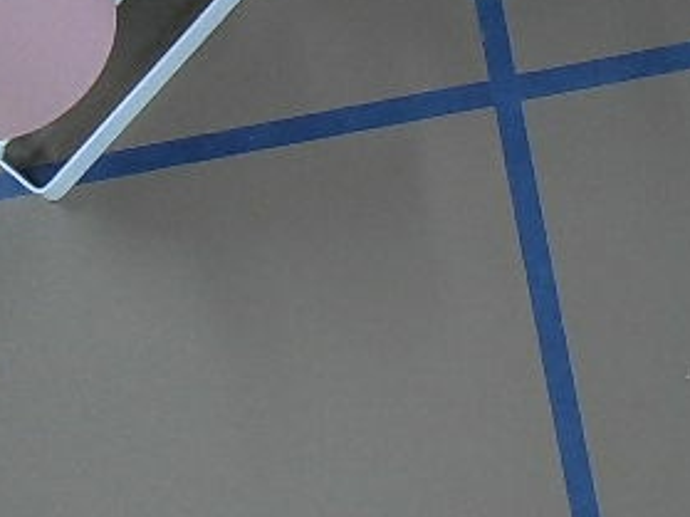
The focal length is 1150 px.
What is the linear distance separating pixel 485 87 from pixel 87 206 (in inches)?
6.00

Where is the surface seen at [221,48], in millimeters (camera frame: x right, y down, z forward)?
(-45, -77, 439)

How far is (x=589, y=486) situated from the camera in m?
0.400

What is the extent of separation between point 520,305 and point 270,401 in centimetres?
9.7

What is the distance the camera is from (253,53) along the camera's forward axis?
1.436 ft

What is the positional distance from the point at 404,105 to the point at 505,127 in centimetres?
3.8

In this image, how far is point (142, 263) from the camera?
431 mm

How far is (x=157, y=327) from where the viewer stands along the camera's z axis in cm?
42.7

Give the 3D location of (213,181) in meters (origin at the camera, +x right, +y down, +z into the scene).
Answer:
(-0.048, -0.028, 0.432)

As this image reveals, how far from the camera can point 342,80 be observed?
1.417 ft

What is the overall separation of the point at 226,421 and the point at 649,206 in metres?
0.172

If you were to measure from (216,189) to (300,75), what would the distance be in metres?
0.052

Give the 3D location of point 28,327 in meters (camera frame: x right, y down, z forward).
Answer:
(-0.115, 0.026, 0.432)

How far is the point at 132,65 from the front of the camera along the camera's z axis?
440mm

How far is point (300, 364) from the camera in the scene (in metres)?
0.419

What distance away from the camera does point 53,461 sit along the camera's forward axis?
0.424 meters

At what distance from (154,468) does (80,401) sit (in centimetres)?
3.7

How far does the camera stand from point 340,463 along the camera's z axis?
41.2cm
